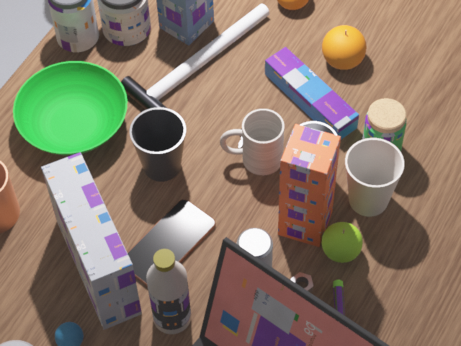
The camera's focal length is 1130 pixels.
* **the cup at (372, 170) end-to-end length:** 0.13 m
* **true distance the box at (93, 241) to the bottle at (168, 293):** 0.13 m
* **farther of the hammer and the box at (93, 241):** The hammer
